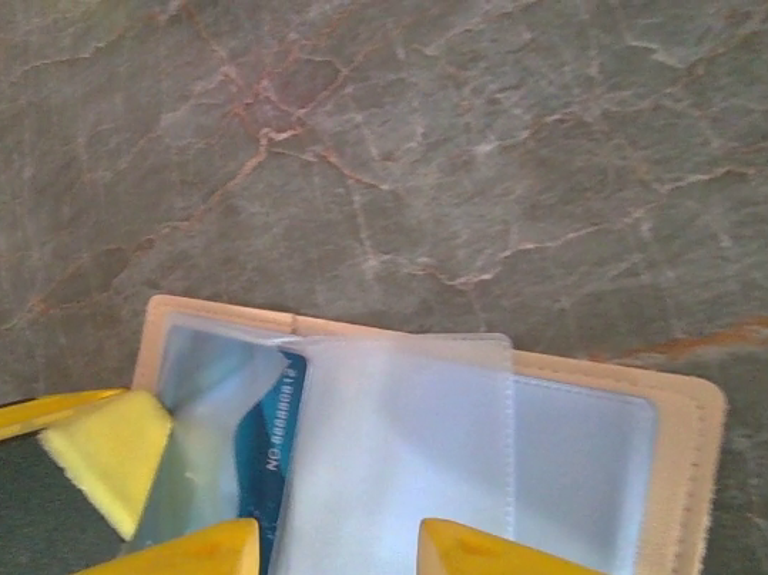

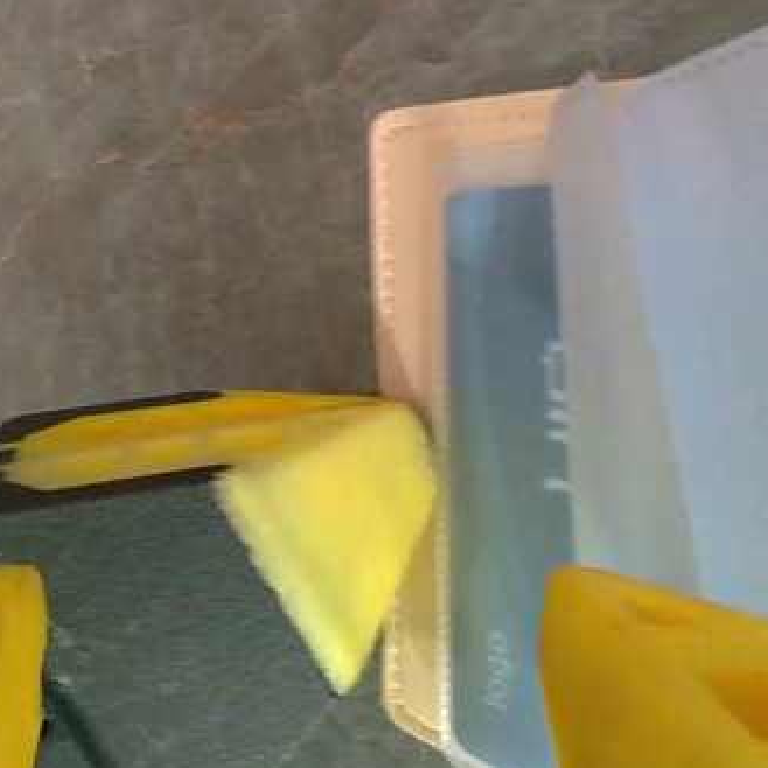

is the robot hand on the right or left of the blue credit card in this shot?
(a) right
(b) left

b

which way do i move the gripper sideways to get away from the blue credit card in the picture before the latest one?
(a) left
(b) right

b

